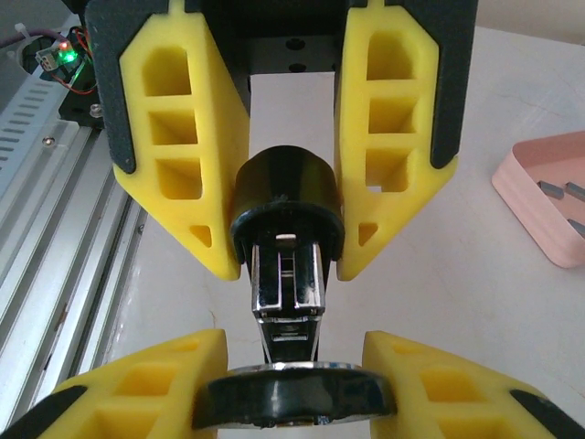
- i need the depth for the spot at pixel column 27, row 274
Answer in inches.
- roughly 10.0 inches
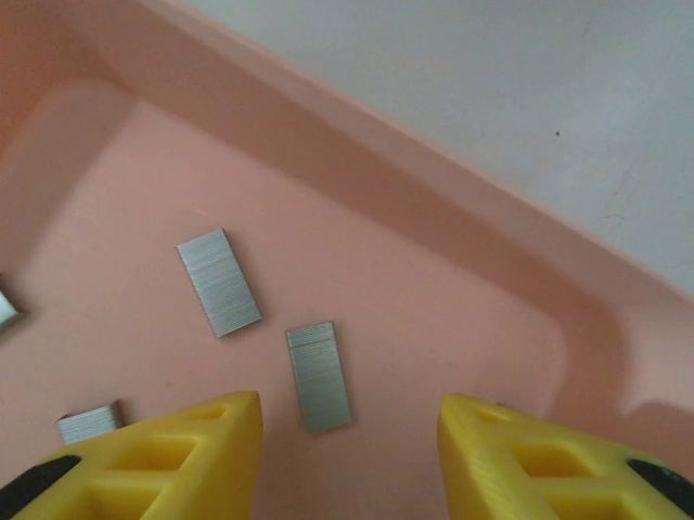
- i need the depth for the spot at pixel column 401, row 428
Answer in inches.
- roughly 4.7 inches
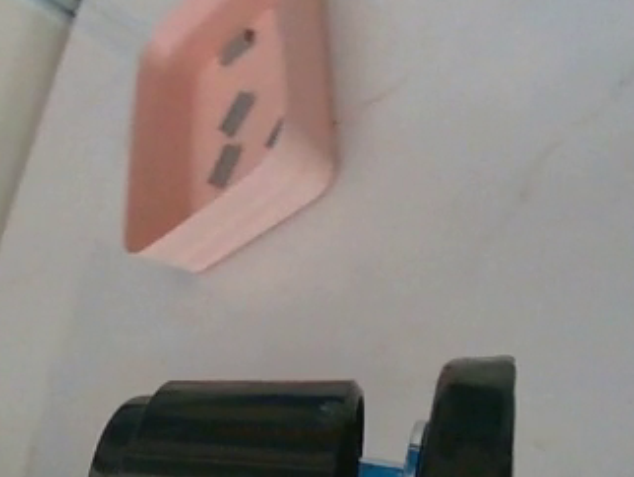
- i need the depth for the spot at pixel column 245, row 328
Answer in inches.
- roughly 15.6 inches
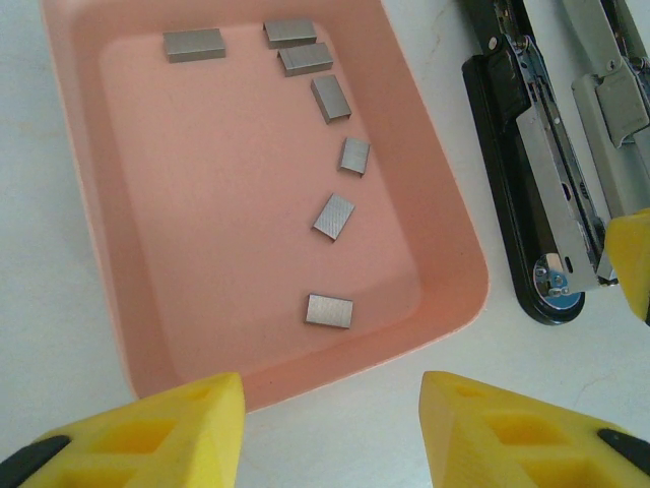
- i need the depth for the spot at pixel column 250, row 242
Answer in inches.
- roughly 7.0 inches
